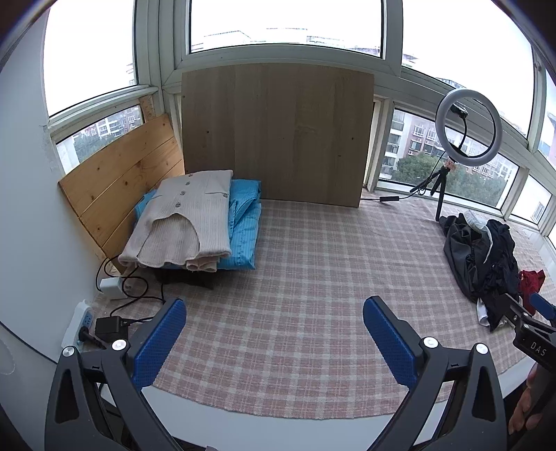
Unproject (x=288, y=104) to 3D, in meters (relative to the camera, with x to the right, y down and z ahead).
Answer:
(0.037, -0.341, 0.483)

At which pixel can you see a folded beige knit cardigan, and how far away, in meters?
(188, 219), 0.396 meters

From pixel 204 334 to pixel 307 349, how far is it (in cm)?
17.4

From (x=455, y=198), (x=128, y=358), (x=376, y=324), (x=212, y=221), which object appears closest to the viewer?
(x=128, y=358)

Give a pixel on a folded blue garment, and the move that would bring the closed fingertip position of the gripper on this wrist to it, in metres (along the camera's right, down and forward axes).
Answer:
(245,226), offset (-0.058, -0.052, 0.298)

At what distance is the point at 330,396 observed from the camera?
0.245 metres

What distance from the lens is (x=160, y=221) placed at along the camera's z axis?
400 mm

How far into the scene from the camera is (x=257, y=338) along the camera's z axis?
326 mm

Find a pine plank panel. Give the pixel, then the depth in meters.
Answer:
(122, 180), 0.422 meters

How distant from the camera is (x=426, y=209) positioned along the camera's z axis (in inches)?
24.04

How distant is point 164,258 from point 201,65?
1.957 feet

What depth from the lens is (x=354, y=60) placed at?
42.0 cm

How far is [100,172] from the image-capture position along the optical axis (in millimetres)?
352

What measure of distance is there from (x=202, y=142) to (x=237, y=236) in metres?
0.345

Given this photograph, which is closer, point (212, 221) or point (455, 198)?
point (212, 221)

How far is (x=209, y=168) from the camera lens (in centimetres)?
60.4

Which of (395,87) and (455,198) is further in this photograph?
(455,198)

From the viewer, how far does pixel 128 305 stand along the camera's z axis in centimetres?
35.4

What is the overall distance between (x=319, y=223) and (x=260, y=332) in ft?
1.062

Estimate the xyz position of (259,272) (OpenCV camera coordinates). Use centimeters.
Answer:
(-3.0, 7.8, 43.1)
